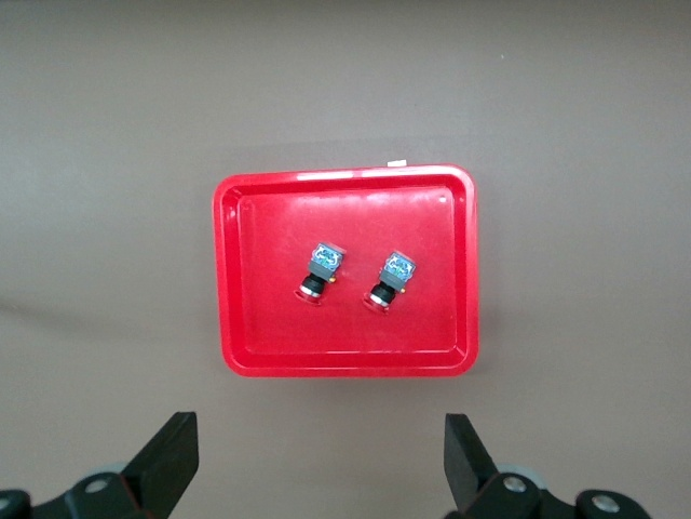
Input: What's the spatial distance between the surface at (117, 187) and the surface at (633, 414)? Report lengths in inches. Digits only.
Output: 30.0
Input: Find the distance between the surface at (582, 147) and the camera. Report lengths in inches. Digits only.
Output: 20.3
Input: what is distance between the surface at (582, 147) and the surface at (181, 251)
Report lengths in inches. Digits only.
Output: 21.3
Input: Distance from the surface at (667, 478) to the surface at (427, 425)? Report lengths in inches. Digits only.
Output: 12.7
